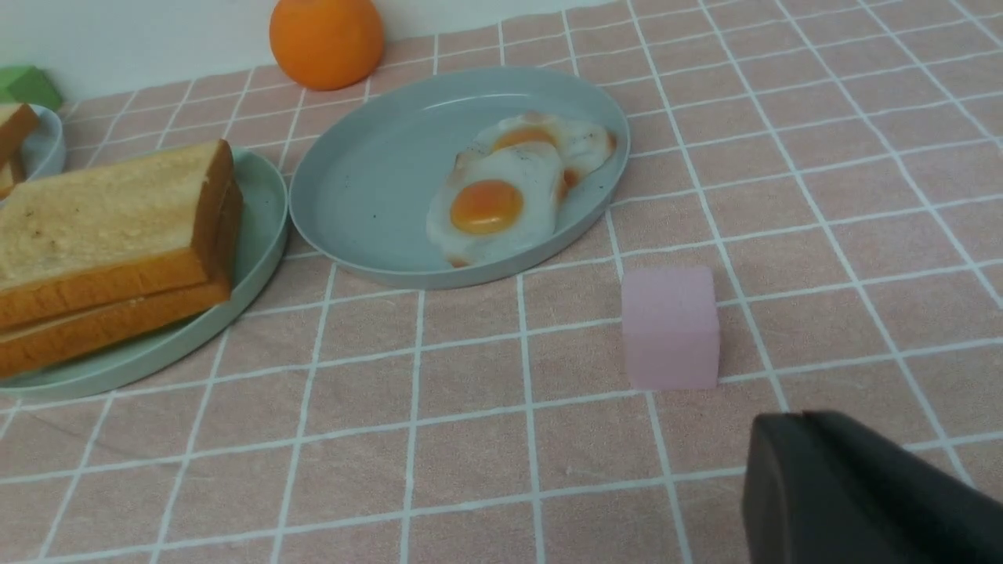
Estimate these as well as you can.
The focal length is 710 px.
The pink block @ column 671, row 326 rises 35 millimetres from the countertop.
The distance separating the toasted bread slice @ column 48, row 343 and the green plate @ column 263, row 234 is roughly 112 millimetres.
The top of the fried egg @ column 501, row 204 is 18 millimetres above the countertop.
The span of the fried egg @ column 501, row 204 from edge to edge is 69 millimetres.
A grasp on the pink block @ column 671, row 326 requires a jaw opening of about 34 millimetres.
